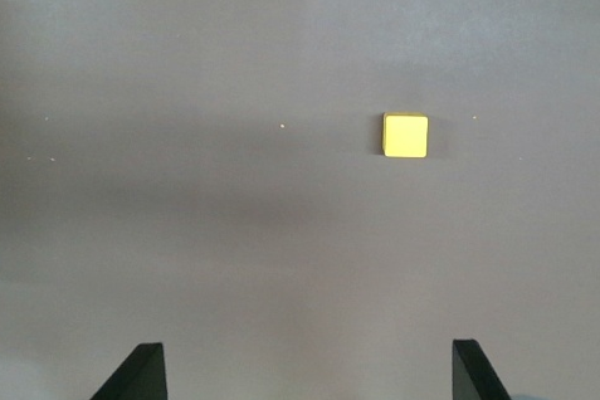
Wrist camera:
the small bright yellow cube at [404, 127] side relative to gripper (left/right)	Right.
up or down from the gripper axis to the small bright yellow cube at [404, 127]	Up.
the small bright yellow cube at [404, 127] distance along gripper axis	428 mm.
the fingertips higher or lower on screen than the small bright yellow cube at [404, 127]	Lower.
